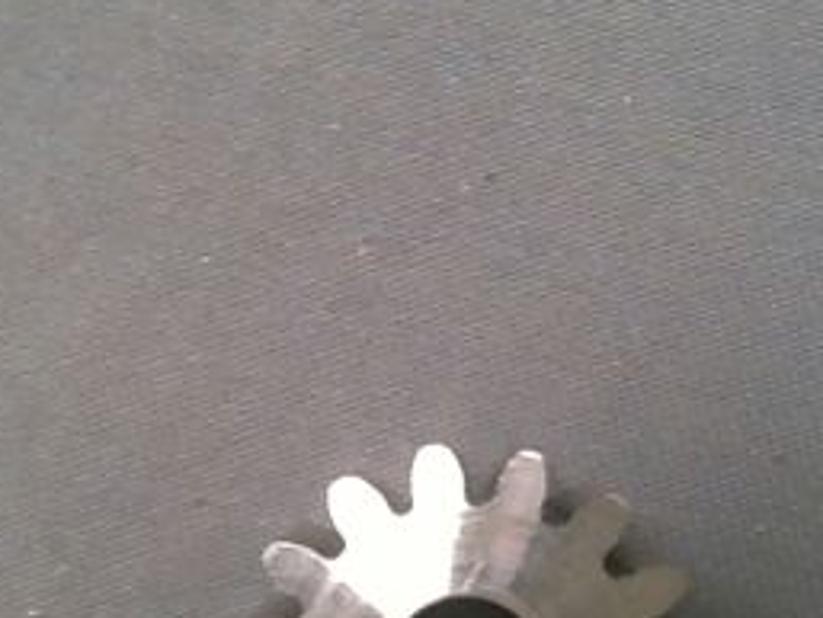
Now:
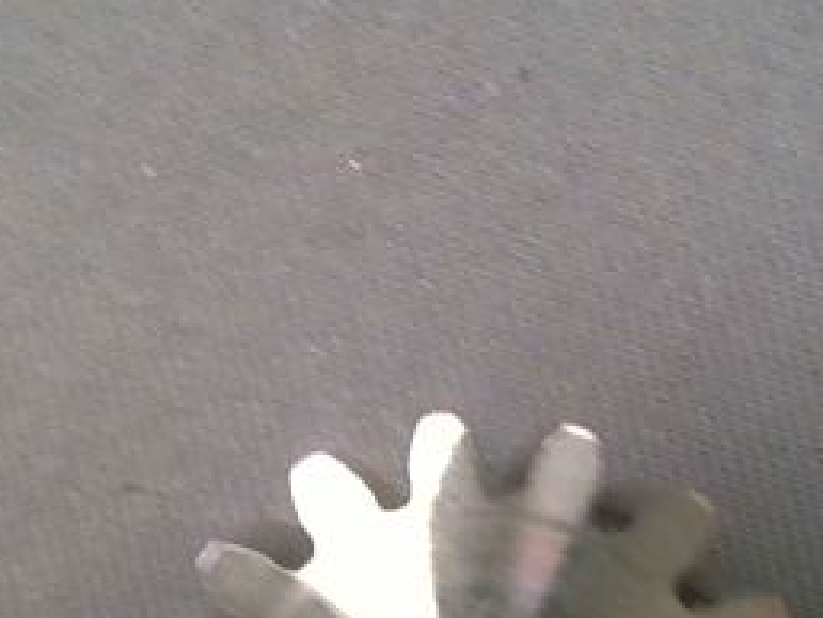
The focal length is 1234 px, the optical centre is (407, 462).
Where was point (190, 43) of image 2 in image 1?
[235, 161]
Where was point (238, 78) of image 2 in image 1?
[273, 187]
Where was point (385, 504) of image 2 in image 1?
[396, 509]
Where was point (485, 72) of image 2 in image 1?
[461, 176]
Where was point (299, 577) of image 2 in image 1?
[334, 566]
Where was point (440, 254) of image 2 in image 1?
[431, 317]
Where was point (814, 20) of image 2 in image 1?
[712, 129]
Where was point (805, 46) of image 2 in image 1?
[705, 148]
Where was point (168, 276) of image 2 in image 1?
[224, 340]
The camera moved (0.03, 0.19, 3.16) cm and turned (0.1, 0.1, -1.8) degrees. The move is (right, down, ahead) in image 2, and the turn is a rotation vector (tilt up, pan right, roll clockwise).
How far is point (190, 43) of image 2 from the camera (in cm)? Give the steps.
In image 1: (235, 161)
Lens distortion: small
With the camera's turn undone = (235, 161) rotated by (-0.1, -0.1, 1.8) degrees = (242, 158)
Shift in y = 158 - 43 = 115 px
Pixels from centre = 158 - 462 = -304 px
Depth = (focal length * move down - pixels from centre * move ahead) / shift = (1234 * 0.19 - (-304) * 3.16) / 115 = (234.46 - (-960.64)) / 115 = 1195.1 / 115 = 10.4 cm
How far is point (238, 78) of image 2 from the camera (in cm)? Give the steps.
In image 1: (273, 187)
Lens distortion: small
With the camera's turn undone = (273, 187) rotated by (-0.1, -0.1, 1.8) degrees = (280, 185)
Shift in y = 185 - 78 = 107 px
Pixels from centre = 185 - 462 = -277 px
Depth = (focal length * move down - pixels from centre * move ahead) / shift = (1234 * 0.19 - (-277) * 3.16) / 107 = (234.46 - (-875.32)) / 107 = 1109.78 / 107 = 10.4 cm
